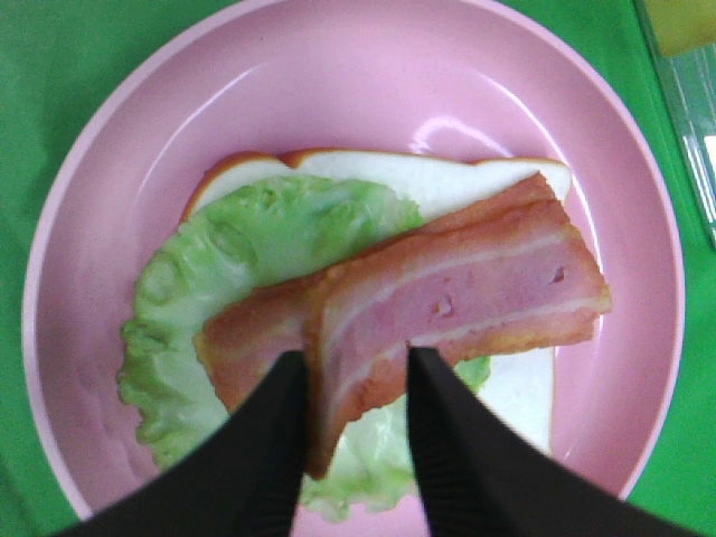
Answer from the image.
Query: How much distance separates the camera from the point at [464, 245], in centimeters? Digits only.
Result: 17.2
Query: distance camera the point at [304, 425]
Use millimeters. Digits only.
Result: 109
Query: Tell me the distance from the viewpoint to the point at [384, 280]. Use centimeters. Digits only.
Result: 16.3
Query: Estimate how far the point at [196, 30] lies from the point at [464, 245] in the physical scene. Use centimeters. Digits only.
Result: 9.9
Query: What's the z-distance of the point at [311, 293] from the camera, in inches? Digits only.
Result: 6.1
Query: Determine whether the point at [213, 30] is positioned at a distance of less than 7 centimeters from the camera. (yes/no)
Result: No
